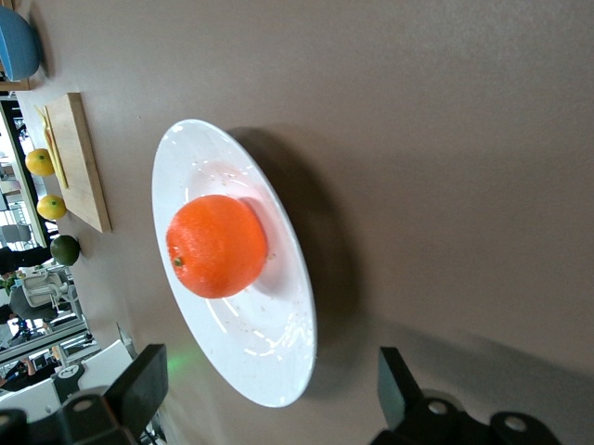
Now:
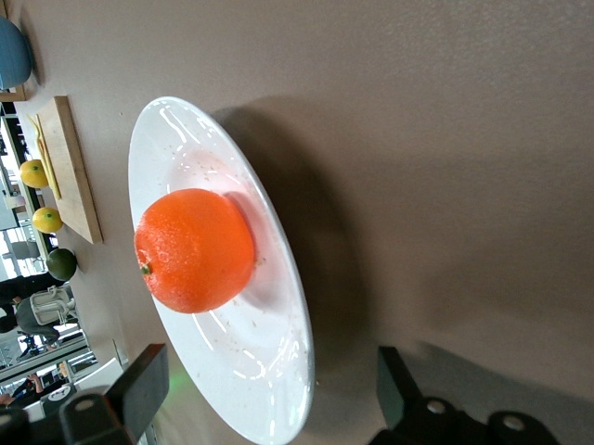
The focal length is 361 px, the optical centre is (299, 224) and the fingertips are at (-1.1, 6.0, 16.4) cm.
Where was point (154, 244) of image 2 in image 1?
[187, 242]
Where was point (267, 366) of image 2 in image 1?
[275, 344]
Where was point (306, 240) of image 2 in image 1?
[310, 240]
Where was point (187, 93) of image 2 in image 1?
[206, 108]
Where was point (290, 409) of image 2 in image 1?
[293, 378]
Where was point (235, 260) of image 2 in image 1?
[251, 255]
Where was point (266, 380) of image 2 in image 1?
[274, 355]
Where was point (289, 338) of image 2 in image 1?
[294, 320]
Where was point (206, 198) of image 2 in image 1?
[228, 204]
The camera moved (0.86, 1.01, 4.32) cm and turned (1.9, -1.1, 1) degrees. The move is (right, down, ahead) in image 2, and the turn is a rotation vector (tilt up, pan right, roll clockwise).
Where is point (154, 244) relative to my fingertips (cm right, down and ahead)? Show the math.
Match in image 1: (187, 242)
Lens distortion: small
Corrected for the turn = (187, 242) rotated by (-1.9, 1.1, -1) degrees = (195, 256)
Disparity in x = 195 − 154 = 41 px
Pixels from centre = 195 − 299 = -104 px
Depth = (focal length × move right − pixels from centre × move ahead) / disparity = (361 × 0.86 − (-104) × 4.32) / 41 = (310.46 − (-449.28)) / 41 = 759.74 / 41 = 18.5 cm
Right of the camera = (x − centre x) × depth / focal length = (154 − 299) × 18.5 / 361 = -7.4 cm
Down from the camera = (y − centre y) × depth / focal length = (244 − 224) × 18.5 / 361 = 1.0 cm
Offset = (right, down, depth) − fingertips = (-7.4, 1.0, 18.5) − (-1.1, 6.0, 16.4) = (-6.3, -5.0, 2.1) cm
Would the fingertips close on that exact spot? no
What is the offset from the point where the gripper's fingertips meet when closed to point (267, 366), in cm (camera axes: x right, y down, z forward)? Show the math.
Match in image 1: (275, 344)
Lens distortion: small
Corrected for the turn = (275, 344) rotated by (-1.9, 1.1, -1) degrees = (284, 358)
Disparity in x = 284 − 267 = 17 px
Pixels from centre = 284 − 299 = -15 px
Depth = (focal length × move right − pixels from centre × move ahead) / disparity = (361 × 0.86 − (-15) × 4.32) / 17 = (310.46 − (-64.8)) / 17 = 375.26 / 17 = 22.1 cm
Right of the camera = (x − centre x) × depth / focal length = (267 − 299) × 22.1 / 361 = -2.0 cm
Down from the camera = (y − centre y) × depth / focal length = (366 − 224) × 22.1 / 361 = 8.7 cm
Offset = (right, down, depth) − fingertips = (-2.0, 8.7, 22.1) − (-1.1, 6.0, 16.4) = (-0.9, 2.7, 5.7) cm
Would the fingertips close on that exact spot? no
